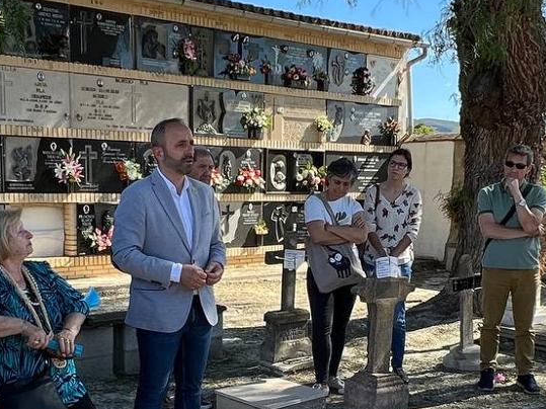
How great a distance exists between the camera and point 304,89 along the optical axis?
1224 cm

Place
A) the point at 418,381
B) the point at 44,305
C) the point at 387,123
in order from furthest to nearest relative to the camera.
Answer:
the point at 387,123 > the point at 418,381 > the point at 44,305

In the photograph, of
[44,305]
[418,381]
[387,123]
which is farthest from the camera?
[387,123]

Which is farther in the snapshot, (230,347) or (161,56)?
(161,56)

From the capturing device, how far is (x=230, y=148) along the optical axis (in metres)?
11.3

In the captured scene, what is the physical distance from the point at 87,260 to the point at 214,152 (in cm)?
268

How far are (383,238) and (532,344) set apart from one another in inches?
55.0

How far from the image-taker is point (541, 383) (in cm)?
554

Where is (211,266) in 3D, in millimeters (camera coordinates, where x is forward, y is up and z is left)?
(3606, -328, 324)

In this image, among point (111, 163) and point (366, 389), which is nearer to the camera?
point (366, 389)

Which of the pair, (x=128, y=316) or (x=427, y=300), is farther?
(x=427, y=300)

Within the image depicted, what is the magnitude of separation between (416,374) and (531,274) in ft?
4.59

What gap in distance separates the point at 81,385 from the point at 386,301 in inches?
90.9

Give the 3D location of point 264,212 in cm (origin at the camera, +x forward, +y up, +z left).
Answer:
(1177, -13, 14)

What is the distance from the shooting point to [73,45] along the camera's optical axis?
9.63 meters

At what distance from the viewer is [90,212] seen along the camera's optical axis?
32.2 feet

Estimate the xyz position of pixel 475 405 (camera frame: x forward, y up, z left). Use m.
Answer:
(4.98, -1.47, -1.48)

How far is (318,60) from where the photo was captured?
41.1ft

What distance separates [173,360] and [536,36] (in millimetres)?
4831

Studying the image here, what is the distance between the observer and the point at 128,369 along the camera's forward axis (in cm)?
574

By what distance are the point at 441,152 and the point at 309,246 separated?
8618mm

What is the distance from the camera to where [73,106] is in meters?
9.62

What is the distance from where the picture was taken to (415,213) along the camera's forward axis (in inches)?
207
